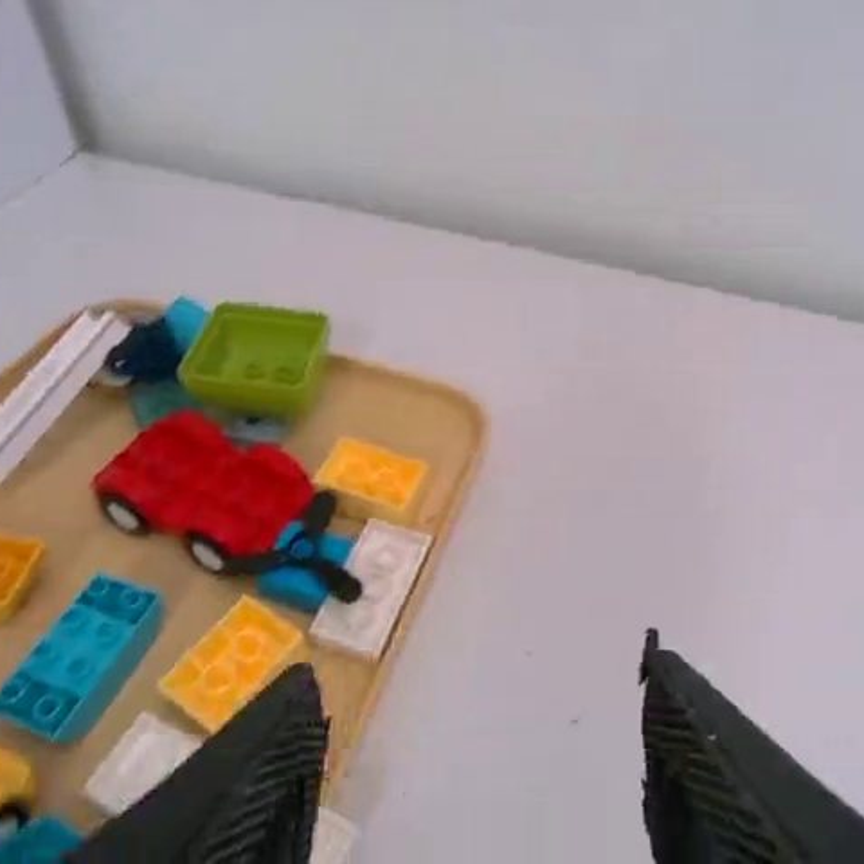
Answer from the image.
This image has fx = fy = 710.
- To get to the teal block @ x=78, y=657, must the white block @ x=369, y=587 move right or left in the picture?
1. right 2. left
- 2.
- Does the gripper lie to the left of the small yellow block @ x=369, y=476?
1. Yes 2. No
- 2.
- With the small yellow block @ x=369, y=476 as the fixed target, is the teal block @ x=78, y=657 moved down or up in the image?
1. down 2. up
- 2.
